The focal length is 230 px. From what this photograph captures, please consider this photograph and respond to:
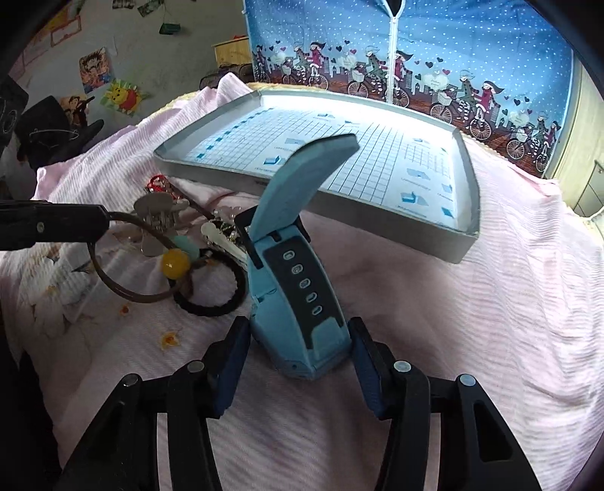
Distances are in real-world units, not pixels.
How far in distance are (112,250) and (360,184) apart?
0.227 metres

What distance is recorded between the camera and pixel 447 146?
25.0cm

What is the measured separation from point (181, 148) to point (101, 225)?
0.230m

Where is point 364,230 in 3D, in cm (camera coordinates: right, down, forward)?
(5.1, -2.5, 17.3)

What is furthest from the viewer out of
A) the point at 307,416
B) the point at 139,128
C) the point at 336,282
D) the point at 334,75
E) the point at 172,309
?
the point at 334,75

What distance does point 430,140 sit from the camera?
259mm

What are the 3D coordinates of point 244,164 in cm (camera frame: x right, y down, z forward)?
(-5.9, -10.8, 23.4)

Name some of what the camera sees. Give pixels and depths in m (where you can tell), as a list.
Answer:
- yellow bead (174, 264): 0.122 m
- brown hair tie (113, 264)
- tray (466, 234): 0.125 m
- pink bedsheet (472, 321): 0.119 m
- blue watch (298, 302): 0.088 m

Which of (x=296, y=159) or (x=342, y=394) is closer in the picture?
(x=296, y=159)

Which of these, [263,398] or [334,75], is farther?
[334,75]

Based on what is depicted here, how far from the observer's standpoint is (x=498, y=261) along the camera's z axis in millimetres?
142

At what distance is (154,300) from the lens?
0.121 m

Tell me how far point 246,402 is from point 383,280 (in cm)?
11.1

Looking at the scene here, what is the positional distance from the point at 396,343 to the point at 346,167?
0.174 metres

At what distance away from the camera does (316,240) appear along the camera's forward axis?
17.2 centimetres

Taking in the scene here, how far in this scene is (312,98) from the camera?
312 mm

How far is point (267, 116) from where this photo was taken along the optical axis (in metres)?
0.309

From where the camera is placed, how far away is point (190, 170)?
0.673ft
